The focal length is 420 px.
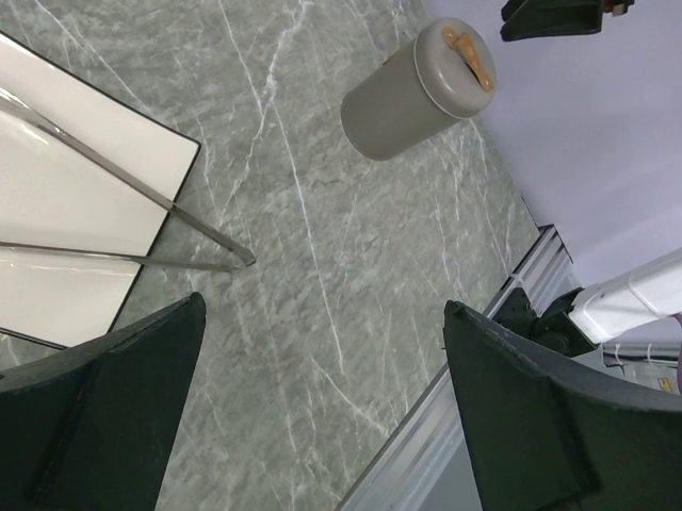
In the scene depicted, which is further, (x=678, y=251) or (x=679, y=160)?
(x=679, y=160)

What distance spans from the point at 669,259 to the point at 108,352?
0.53 metres

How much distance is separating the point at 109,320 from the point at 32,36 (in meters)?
0.26

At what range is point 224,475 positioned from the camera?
390mm

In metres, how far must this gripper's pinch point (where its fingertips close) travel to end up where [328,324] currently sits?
0.34

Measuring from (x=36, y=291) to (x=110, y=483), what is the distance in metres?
0.29

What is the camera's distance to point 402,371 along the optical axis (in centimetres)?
53.4

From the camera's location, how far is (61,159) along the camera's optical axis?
34.5cm

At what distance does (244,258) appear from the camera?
433mm

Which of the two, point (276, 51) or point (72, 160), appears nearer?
point (72, 160)

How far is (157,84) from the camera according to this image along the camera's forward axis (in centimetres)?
41.5

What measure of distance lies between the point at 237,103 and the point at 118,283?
0.23m

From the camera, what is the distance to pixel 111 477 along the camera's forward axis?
0.09 meters

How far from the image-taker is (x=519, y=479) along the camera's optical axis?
0.284ft

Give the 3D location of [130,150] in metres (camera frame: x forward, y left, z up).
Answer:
(0.374, 0.189, 0.097)

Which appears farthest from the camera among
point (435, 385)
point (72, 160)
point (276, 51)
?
point (435, 385)

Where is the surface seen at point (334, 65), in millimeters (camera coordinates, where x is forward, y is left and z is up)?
(555, 7, 258)

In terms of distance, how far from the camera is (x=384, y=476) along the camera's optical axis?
49.1 cm

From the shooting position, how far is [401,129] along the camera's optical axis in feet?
1.63

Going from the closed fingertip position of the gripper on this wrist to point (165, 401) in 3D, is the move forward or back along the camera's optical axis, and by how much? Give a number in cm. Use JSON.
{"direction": "back", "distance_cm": 3.2}

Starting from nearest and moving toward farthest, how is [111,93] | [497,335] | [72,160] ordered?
[497,335]
[72,160]
[111,93]

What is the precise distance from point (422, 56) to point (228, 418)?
0.41 m

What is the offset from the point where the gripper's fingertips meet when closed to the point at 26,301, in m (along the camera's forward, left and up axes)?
(0.164, 0.232, -0.015)

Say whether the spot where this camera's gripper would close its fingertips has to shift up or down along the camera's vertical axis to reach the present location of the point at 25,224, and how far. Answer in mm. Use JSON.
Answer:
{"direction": "up", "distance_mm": 45}

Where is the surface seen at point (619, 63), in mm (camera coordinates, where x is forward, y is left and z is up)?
(608, -413, 287)

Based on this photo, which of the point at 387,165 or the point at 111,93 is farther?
the point at 387,165

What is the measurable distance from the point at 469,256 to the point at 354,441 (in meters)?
0.33
